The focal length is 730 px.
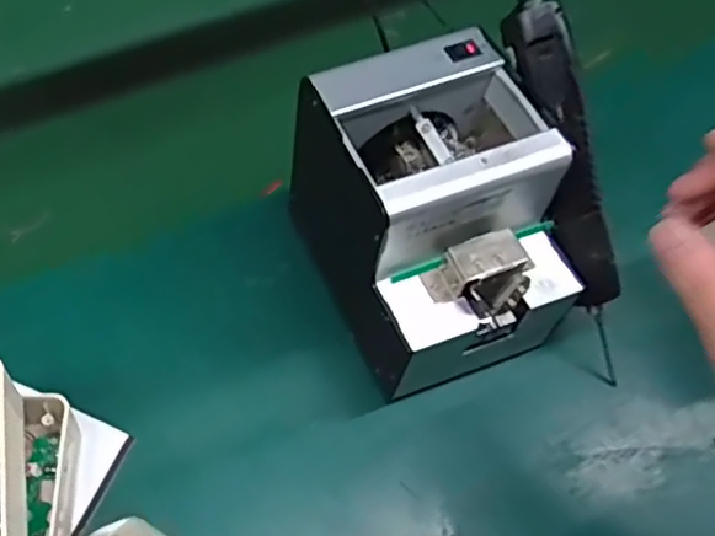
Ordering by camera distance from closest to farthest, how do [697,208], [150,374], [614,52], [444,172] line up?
1. [697,208]
2. [444,172]
3. [150,374]
4. [614,52]

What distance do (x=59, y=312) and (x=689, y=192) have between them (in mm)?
424

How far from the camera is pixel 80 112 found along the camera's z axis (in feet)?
2.126

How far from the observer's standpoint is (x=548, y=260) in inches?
19.81

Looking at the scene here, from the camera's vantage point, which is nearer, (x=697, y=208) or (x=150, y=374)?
(x=697, y=208)

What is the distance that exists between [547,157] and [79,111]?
409 millimetres

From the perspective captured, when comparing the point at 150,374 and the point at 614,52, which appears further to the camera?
the point at 614,52

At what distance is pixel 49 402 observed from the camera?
44.4 cm

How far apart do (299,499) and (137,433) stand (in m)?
0.129

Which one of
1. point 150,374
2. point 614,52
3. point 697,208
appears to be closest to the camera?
point 697,208

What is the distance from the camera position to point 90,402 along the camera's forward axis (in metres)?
0.515

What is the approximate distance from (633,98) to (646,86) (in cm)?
3.5

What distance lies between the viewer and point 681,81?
106.6cm

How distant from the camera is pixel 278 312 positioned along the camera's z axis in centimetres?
54.0

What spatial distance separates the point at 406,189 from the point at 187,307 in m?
0.211

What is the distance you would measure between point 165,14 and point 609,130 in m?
0.703

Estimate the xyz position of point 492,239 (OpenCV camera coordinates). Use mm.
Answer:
(81, -16, 486)

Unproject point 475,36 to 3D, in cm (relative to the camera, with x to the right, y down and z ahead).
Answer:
(7.0, -14.6, 51.4)

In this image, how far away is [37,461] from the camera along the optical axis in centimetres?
42.9

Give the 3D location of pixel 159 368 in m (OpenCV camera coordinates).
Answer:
(-0.150, 0.075, 0.525)

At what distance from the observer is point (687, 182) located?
37.4cm

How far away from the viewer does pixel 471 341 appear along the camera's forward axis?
48.7 centimetres
